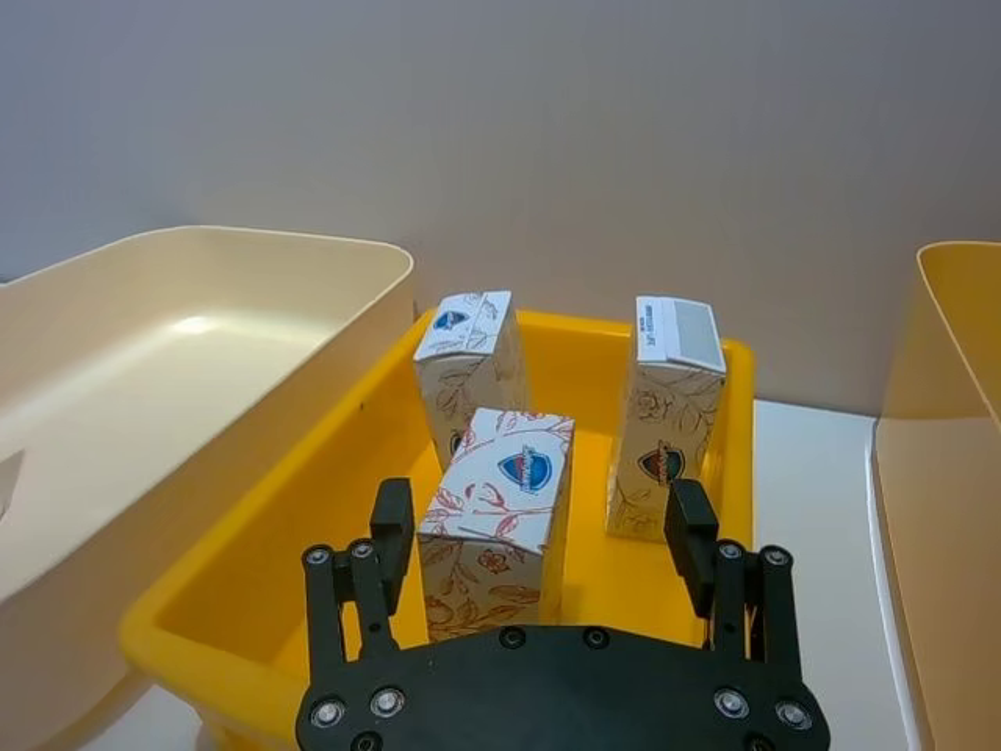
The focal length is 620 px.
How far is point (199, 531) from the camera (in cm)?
24.8
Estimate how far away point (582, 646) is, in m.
0.12
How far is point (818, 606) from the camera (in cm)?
26.6
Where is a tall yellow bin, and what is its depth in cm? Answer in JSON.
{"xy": [936, 431], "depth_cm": 23.5}
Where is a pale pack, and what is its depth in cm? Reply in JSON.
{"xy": [466, 359], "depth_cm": 24.7}
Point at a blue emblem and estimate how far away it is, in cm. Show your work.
Position in the image: (529, 468)
Edge pixels: (512, 455), (547, 482)
Size in the image = √((547 − 512)² + (482 − 455)²) = 44 px
Actual size ≈ 1.4 cm
Distance = focal length × actual size ÷ size in the image = 620 × 1.4 ÷ 44 = 19.7 cm
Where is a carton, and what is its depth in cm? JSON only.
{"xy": [491, 532], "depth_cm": 16.4}
